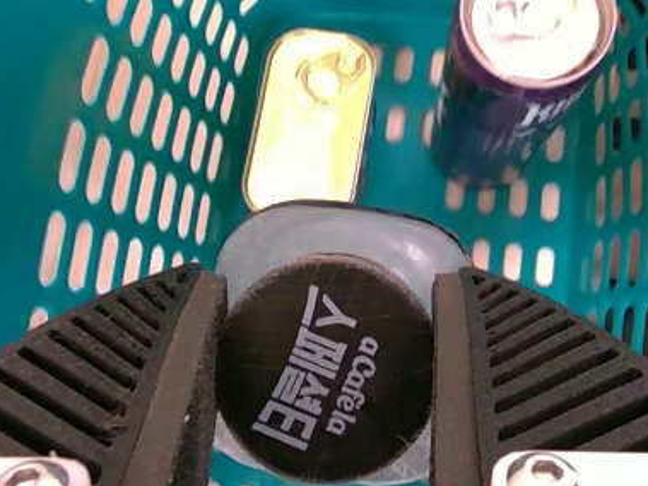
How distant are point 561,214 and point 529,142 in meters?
0.101

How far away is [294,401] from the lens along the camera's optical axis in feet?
0.376

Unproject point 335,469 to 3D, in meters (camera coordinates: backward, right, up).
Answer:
(-0.114, 0.002, -0.038)

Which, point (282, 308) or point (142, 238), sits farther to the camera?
point (142, 238)

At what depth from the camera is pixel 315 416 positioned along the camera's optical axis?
0.114 metres

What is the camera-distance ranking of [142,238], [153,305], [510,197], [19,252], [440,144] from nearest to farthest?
[153,305], [19,252], [142,238], [440,144], [510,197]

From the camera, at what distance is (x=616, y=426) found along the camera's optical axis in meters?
0.081

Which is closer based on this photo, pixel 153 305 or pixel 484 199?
pixel 153 305

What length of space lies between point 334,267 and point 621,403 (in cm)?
5.0

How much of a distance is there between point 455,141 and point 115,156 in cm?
14.6

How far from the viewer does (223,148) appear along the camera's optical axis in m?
0.360

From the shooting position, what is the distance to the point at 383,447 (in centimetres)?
11.3

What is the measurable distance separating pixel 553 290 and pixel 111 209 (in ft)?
0.752

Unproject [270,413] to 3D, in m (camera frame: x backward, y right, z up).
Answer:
(-0.115, -0.009, -0.029)

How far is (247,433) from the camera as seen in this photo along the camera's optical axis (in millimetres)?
116

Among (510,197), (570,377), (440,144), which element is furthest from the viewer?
(510,197)

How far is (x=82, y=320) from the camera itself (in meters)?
0.106

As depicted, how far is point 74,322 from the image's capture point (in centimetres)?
10.6

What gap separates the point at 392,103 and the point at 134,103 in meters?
0.157

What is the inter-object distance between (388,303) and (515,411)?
3.3 centimetres

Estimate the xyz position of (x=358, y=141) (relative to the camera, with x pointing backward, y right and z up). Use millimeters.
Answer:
(-330, 17, 50)

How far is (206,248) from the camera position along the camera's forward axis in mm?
353

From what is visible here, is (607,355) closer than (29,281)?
Yes
